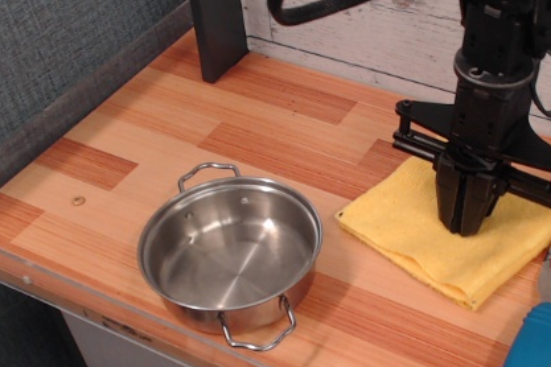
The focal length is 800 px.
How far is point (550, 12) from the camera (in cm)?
37.5
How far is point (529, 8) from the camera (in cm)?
37.5
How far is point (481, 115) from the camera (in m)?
0.412
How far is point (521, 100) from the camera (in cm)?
42.3
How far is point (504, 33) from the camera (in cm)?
37.5
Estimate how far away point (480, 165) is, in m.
0.442
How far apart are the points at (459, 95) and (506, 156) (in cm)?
4.1
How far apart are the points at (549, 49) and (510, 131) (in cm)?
5.3
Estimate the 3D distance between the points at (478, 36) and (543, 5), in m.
0.036
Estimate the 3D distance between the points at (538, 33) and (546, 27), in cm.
0.7
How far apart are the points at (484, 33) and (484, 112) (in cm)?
4.4
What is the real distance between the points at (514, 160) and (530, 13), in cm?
8.0
